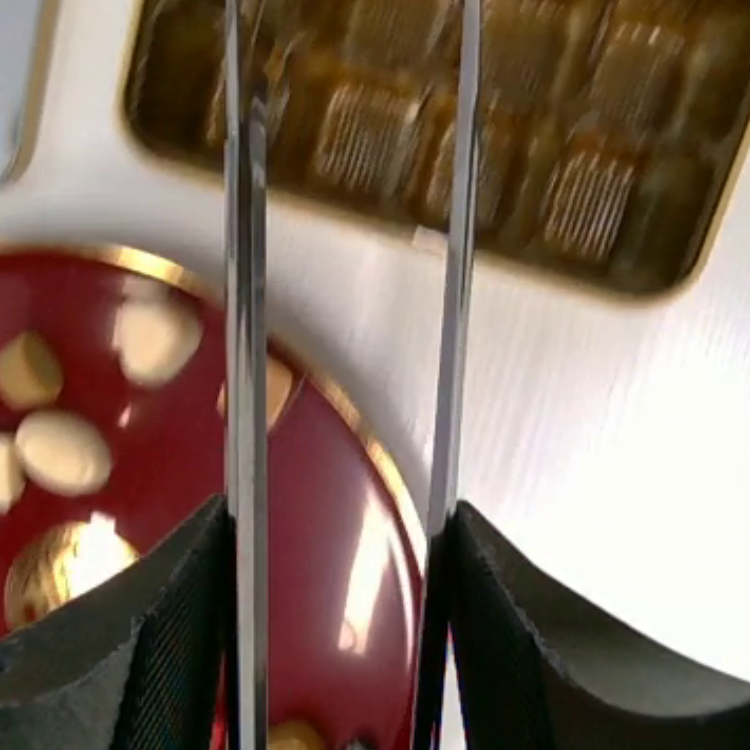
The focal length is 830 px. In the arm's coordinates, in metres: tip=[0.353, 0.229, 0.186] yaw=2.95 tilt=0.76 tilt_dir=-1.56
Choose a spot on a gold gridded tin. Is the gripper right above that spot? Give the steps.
Gold gridded tin: at (630, 22)
Where the gripper would land: (427, 408)
Error right in the picture ≈ 0.064 m
Error up in the picture ≈ 0.130 m
Picture right, in the arm's axes = (cos(yaw), sin(yaw)) = (cos(2.95), sin(2.95)) = (-0.982, 0.190)
Picture up, in the arm's axes = (-sin(yaw), cos(yaw)) = (-0.190, -0.982)
Move = error right × picture right + error up × picture up = 0.064 × (-0.982, 0.190) + 0.130 × (-0.190, -0.982) = (-0.088, -0.115) m
Goal = tip + move = (0.353, 0.229) + (-0.088, -0.115) = (0.265, 0.114) m
Length of the move = √((-0.088)² + (-0.115)²) = 0.145 m
Lined up (within 0.02 m)? 0.145 ≥ 0.02, so no
